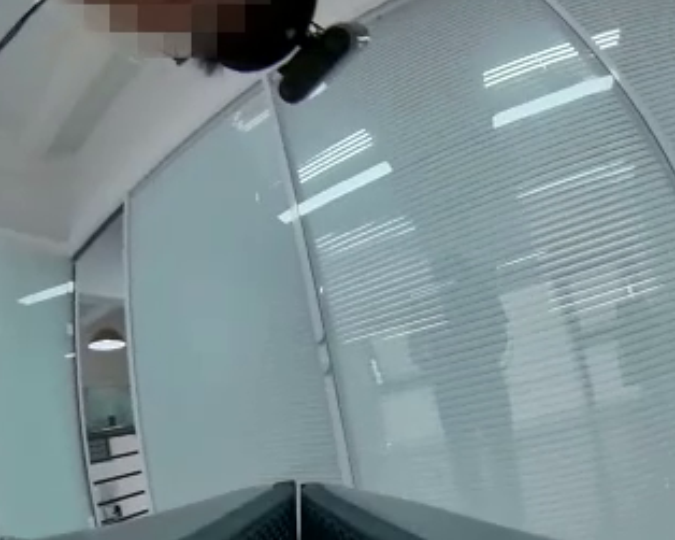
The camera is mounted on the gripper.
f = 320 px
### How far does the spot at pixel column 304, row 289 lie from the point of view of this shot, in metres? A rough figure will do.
Roughly 1.02 m.

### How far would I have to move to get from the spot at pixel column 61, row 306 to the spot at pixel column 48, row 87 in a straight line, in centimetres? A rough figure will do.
Roughly 166 cm.

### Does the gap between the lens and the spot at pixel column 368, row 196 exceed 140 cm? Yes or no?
No.

